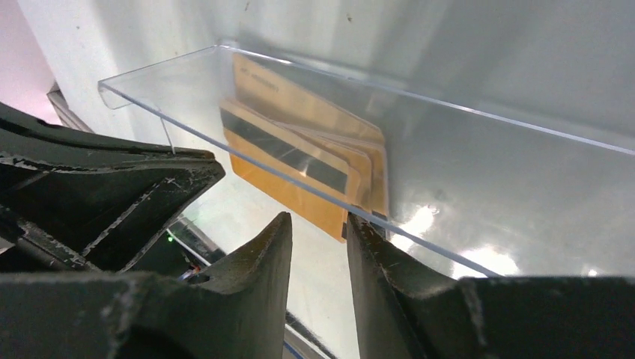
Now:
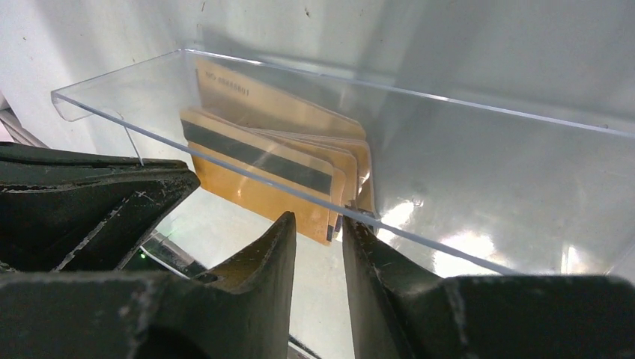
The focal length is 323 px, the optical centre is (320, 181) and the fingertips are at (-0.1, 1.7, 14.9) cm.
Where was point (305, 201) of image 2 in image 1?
[320, 198]
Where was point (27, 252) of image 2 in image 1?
[68, 226]
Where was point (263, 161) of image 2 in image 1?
[289, 156]
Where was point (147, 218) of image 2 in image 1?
[174, 203]
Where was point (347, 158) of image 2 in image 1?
[363, 160]
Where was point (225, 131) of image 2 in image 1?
[258, 123]
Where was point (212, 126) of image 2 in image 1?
[247, 117]
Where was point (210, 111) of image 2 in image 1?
[245, 104]
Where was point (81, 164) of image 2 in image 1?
[119, 149]
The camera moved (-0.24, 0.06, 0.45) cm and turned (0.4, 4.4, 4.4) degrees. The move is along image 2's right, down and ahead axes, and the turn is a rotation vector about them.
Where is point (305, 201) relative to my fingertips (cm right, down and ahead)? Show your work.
Same point in image 1: (320, 198)
Lens distortion: small
Corrected for the turn = (320, 198) rotated by (-0.4, -4.4, -4.4) degrees = (297, 201)
Shift in x = 297 − 305 = -8 px, too small to triangulate
Estimated depth ≈ 14.1 cm
Right of the camera = (x − centre x) × depth / focal length = (305 − 320) × 14.1 / 323 = -0.7 cm
Down from the camera = (y − centre y) × depth / focal length = (201 − 181) × 14.1 / 323 = 0.9 cm
From the fingertips = (right, down, depth) − fingertips = (-0.7, 0.9, 14.1) − (-0.1, 1.7, 14.9) = (-0.6, -0.8, -0.8) cm
Between the fingers? maybe
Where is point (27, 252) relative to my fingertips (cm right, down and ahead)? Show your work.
Same point in image 1: (68, 226)
Lens distortion: small
Corrected for the turn = (68, 226) rotated by (-0.4, -4.4, -4.4) degrees = (30, 253)
Shift in x = 30 − 27 = 3 px, too small to triangulate
Estimated depth ≈ 13.2 cm
Right of the camera ≈ -12.1 cm
Down from the camera ≈ 3.0 cm
From the fingertips = (right, down, depth) − fingertips = (-12.1, 3.0, 13.2) − (-0.1, 1.7, 14.9) = (-12.0, 1.3, -1.7) cm
Between the fingers? no
